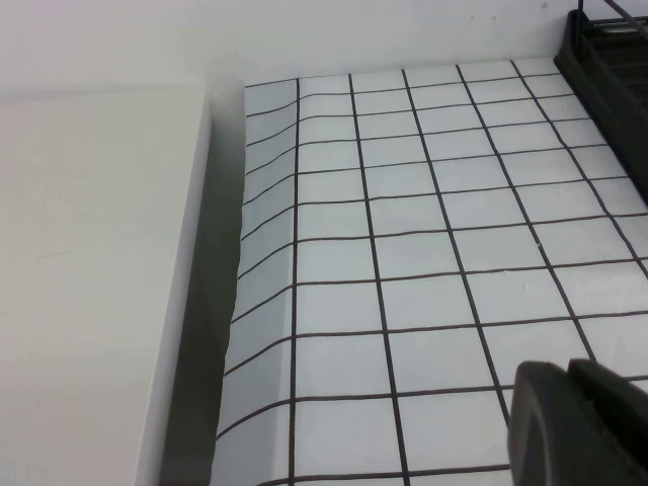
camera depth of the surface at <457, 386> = 0.312 meters
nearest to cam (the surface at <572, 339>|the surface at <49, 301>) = the surface at <572, 339>
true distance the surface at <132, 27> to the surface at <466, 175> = 0.331 meters
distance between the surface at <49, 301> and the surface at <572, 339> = 0.310 meters
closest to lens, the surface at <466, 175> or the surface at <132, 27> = the surface at <466, 175>
